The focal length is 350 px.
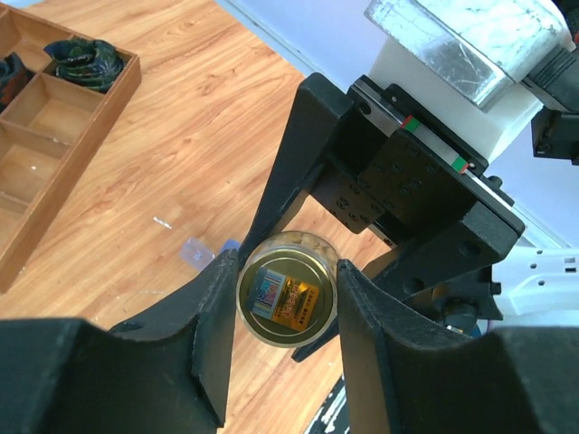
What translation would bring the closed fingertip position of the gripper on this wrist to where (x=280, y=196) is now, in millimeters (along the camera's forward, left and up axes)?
(17, 6, 30)

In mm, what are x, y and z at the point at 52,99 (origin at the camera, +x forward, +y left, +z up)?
(472, 329, 164)

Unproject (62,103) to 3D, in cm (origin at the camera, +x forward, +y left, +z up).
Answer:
(47.6, 31.6, 15.9)

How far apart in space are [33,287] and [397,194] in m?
0.406

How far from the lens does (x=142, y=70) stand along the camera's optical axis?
546 mm

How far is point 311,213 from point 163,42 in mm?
381

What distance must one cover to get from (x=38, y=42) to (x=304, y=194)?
0.545 meters

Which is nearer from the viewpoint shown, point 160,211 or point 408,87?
point 408,87

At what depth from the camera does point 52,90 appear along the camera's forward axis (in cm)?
46.2

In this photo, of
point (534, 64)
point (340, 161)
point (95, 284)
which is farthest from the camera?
point (95, 284)

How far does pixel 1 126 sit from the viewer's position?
404 millimetres

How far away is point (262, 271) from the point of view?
0.402 ft

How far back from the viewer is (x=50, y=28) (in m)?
0.480

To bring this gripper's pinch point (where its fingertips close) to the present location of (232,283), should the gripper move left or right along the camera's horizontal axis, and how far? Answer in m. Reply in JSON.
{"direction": "left", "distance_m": 0.020}

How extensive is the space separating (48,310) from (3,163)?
0.195 meters

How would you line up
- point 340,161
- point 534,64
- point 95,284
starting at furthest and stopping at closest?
1. point 95,284
2. point 340,161
3. point 534,64

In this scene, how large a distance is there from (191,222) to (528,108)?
16.15 inches

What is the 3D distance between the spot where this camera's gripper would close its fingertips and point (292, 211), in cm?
4.4

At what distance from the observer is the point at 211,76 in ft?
1.903

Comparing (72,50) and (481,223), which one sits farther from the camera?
(72,50)

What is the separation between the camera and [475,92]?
0.285 ft

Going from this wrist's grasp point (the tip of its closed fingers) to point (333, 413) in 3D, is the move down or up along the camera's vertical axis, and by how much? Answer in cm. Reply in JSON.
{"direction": "down", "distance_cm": 2.5}

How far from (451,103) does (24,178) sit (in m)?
0.485

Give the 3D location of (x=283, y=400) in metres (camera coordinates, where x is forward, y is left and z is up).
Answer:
(0.400, 0.013, -0.206)

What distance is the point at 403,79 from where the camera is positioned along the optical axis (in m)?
0.132

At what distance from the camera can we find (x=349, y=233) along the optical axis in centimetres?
52.4
